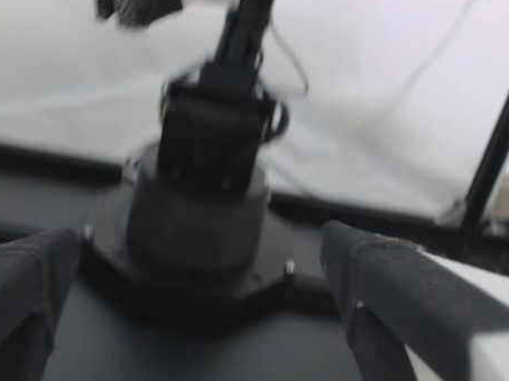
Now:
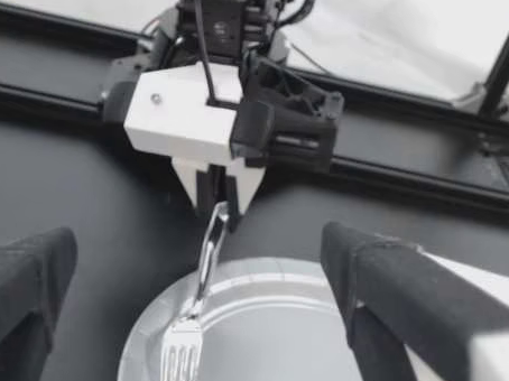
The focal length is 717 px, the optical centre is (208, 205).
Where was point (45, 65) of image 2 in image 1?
[30, 201]
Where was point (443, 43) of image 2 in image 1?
[422, 159]
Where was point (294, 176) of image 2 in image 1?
[279, 306]
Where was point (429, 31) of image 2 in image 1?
[408, 148]
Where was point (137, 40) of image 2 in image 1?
[121, 171]
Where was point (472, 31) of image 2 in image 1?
[449, 147]
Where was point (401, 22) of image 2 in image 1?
[380, 140]
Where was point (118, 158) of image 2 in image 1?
[102, 296]
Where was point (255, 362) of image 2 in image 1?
out of view
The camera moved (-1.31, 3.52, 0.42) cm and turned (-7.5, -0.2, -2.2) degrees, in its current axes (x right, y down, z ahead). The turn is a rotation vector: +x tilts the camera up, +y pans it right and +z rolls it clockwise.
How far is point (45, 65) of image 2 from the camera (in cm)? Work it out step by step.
Same point in image 1: (30, 201)
Lens distortion: small
With the camera's turn undone = (30, 201) rotated by (7.5, 0.2, 2.2) degrees = (33, 100)
Shift in y = 100 - 65 = 35 px
Pixels from centre = 100 - 205 = -105 px
Depth = (focal length · move down - pixels from centre · move ahead) / shift = (717 · 3.52 - (-105) · 0.42) / 35 = (2523.84 - (-44.1)) / 35 = 2567.94 / 35 = 73.4 cm
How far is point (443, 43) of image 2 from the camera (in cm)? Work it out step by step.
Same point in image 1: (422, 159)
Lens distortion: small
With the camera's turn undone = (422, 159) rotated by (7.5, 0.2, 2.2) degrees = (432, 72)
Shift in y = 72 - 43 = 29 px
Pixels from centre = 72 - 205 = -133 px
Depth = (focal length · move down - pixels from centre · move ahead) / shift = (717 · 3.52 - (-133) · 0.42) / 29 = (2523.84 - (-55.86)) / 29 = 2579.7 / 29 = 89.0 cm
